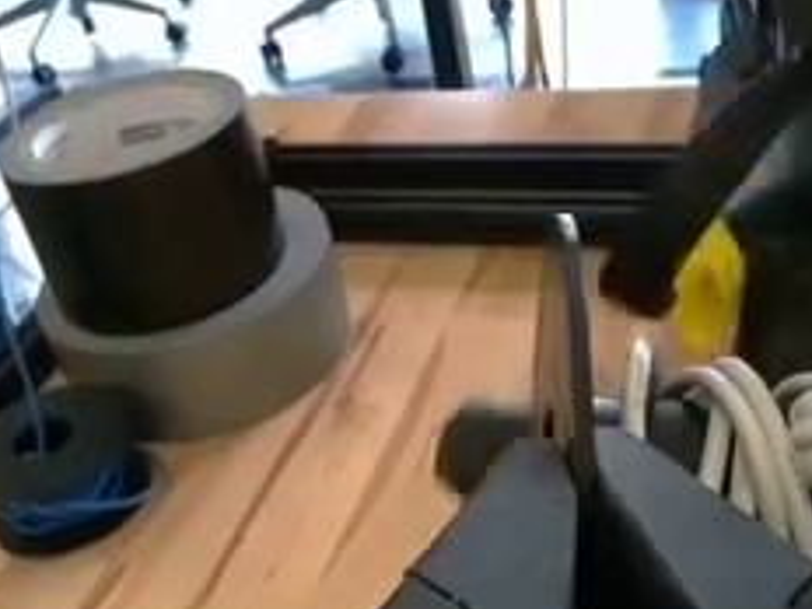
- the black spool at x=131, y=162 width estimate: 10 centimeters
